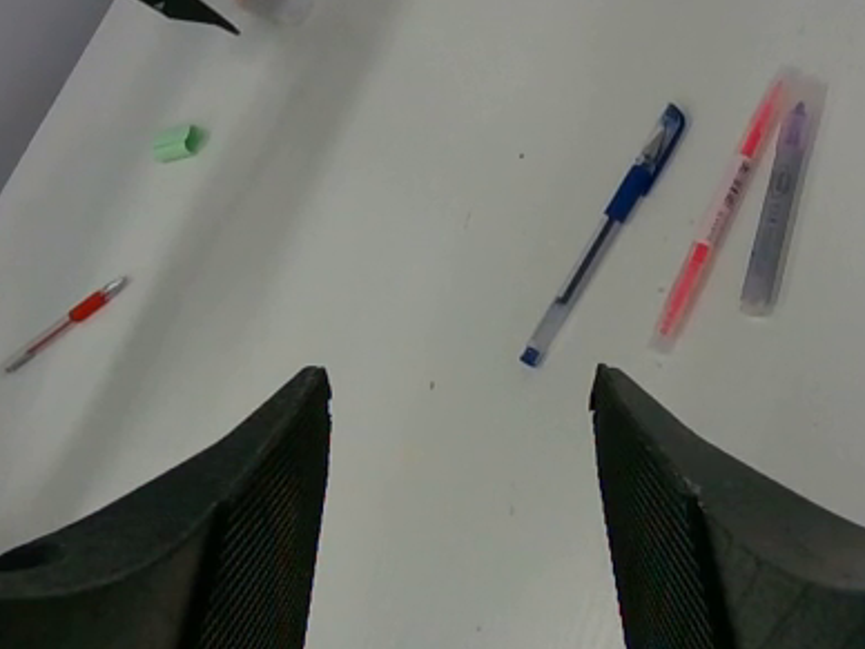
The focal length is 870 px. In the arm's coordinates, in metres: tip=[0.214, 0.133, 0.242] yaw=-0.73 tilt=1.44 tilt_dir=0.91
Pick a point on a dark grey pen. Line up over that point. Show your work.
Dark grey pen: pixel (774, 226)
Going straight down, the gripper lands at: (774, 608)
Gap right in the picture: about 0.031 m
Gap up in the picture: about 0.155 m
Picture right, in the arm's axes = (cos(yaw), sin(yaw)) = (cos(-0.73), sin(-0.73)) = (0.745, -0.667)
Picture up, in the arm's axes = (-sin(yaw), cos(yaw)) = (0.667, 0.745)
Move = gap right * picture right + gap up * picture up = 0.031 * (0.745, -0.667) + 0.155 * (0.667, 0.745) = (0.126, 0.095) m
New position = tip + move = (0.214, 0.133) + (0.126, 0.095) = (0.340, 0.228) m
Length of the move = sqrt(0.126^2 + 0.095^2) = 0.158 m
Lined up before the move (within 0.02 m)? 0.158 >= 0.02, so no
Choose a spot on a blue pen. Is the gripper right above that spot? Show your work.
Blue pen: pixel (665, 137)
Going straight down, the gripper lands at: (774, 608)
Gap right in the picture: about -0.010 m
Gap up in the picture: about 0.224 m
Picture right, in the arm's axes = (cos(yaw), sin(yaw)) = (cos(-0.73), sin(-0.73)) = (0.745, -0.667)
Picture up, in the arm's axes = (-sin(yaw), cos(yaw)) = (0.667, 0.745)
Move = gap right * picture right + gap up * picture up = -0.010 * (0.745, -0.667) + 0.224 * (0.667, 0.745) = (0.142, 0.174) m
New position = tip + move = (0.214, 0.133) + (0.142, 0.174) = (0.356, 0.307) m
Length of the move = sqrt(0.142^2 + 0.174^2) = 0.225 m
Lined up (within 0.02 m)? 0.225 >= 0.02, so no
